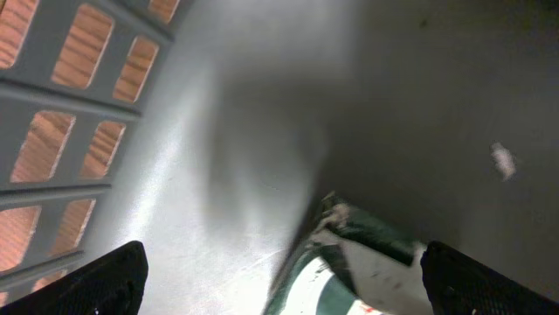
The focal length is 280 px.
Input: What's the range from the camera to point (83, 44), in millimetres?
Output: approx. 144 mm
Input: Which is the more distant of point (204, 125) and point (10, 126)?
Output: point (204, 125)
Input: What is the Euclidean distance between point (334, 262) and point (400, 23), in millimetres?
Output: approx. 103 mm
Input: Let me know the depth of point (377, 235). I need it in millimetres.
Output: approx. 116 mm
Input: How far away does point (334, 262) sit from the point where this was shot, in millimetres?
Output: approx. 112 mm
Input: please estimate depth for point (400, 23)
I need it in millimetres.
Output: approx. 119 mm
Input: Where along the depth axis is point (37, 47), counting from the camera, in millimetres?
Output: approx. 77 mm
